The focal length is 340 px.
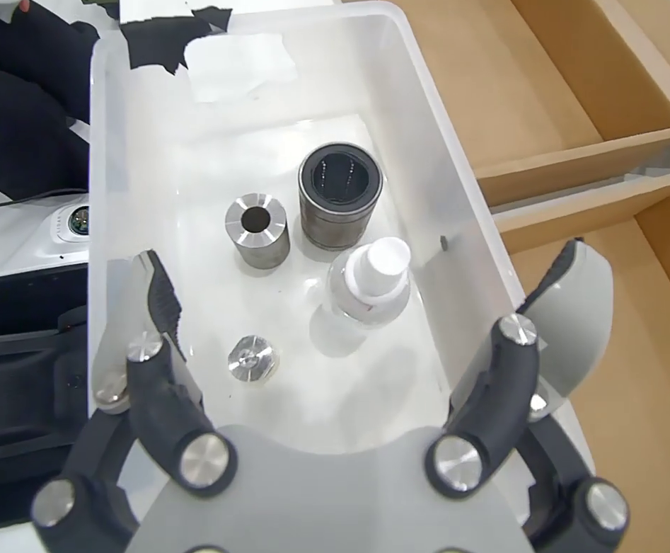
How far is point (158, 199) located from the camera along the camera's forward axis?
0.850 ft

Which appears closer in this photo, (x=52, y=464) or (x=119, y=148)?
(x=119, y=148)

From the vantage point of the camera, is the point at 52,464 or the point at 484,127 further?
the point at 52,464

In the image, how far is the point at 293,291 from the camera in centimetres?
25.2

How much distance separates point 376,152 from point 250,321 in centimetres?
16.9

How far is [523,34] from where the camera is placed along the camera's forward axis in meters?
0.322

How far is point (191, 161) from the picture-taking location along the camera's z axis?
0.891ft

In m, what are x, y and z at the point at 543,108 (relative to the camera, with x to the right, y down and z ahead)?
(0.204, -0.162, 0.299)

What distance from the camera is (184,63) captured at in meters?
0.207

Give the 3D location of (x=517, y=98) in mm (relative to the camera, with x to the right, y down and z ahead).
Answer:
(179, -173, 301)

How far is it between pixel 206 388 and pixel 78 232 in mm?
390

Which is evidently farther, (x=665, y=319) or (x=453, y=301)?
(x=665, y=319)

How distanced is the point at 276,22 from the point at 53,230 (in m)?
0.469

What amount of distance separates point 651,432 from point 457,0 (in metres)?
0.444

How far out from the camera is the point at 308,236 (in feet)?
0.826

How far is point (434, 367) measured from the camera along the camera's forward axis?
0.244 meters

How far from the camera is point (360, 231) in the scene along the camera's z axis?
0.767 ft

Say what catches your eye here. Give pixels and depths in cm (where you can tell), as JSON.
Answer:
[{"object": "small metal nut", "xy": [251, 358], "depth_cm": 19.7}, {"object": "clear plastic bin", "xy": [245, 20]}, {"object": "black-bored linear bearing", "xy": [338, 195]}, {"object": "steel bushing", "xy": [257, 229], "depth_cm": 22.3}, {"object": "white-capped bottle", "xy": [372, 287]}]
